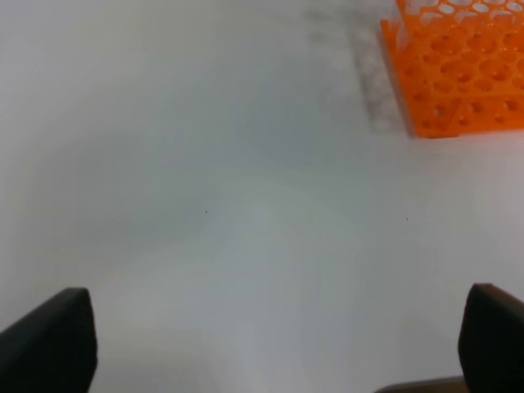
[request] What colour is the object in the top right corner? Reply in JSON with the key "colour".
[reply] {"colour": "orange"}
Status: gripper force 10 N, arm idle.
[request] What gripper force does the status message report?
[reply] 10 N
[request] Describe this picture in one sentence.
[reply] A mostly bare, pale grey surface is seen from above, with part of a bright perforated object at the top right and two dark gripper tips at the lower corners.
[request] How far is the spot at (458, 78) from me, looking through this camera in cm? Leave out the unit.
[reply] 47.8
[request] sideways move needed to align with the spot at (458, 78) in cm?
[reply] right 18.2
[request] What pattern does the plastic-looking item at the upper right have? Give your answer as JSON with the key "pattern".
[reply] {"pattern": "rows of round holes"}
